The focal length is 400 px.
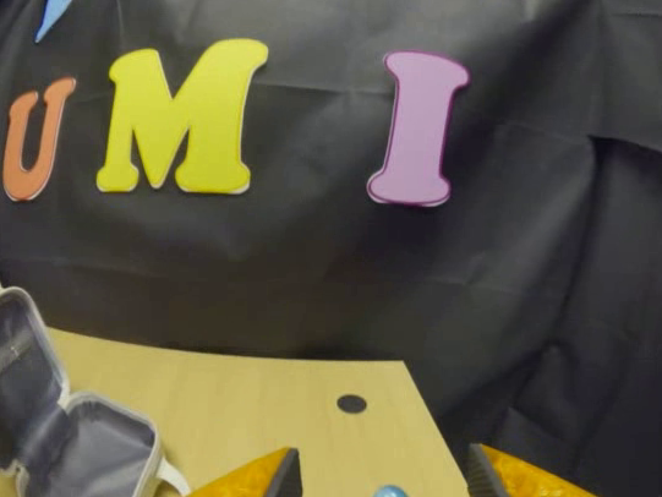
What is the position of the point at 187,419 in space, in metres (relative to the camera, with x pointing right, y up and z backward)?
(-0.248, -0.309, -0.585)

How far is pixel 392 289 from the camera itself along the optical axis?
786mm

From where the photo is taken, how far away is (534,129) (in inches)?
29.06

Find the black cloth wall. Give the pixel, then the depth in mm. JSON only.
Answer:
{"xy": [605, 258], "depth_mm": 782}

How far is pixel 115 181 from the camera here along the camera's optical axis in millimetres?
656

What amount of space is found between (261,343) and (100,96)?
65.5 centimetres

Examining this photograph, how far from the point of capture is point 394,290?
2.588 ft

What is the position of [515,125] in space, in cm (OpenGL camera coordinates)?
(36.3, 30.0, -72.9)

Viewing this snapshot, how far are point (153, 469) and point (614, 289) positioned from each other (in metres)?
0.979

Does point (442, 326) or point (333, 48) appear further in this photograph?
point (442, 326)

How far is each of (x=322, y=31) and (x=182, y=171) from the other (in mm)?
364

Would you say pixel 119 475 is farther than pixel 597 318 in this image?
No

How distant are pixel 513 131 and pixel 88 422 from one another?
37.15 inches

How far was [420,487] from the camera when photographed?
497 millimetres

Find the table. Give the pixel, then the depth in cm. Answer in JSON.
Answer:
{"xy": [288, 405], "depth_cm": 66.6}

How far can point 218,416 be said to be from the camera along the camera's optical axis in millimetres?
606

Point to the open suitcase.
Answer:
[54,431]

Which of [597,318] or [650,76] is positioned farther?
[597,318]

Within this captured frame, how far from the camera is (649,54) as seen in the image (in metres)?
0.590

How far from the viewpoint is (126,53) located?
0.600 metres
